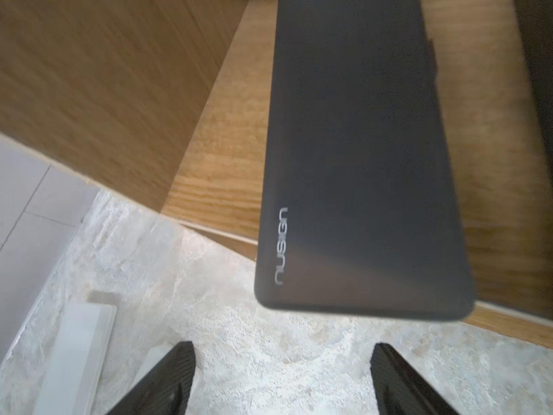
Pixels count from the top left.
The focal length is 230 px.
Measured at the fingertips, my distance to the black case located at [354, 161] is 0.076m.
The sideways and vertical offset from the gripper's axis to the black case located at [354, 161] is 0.028m to the right and 0.064m up.
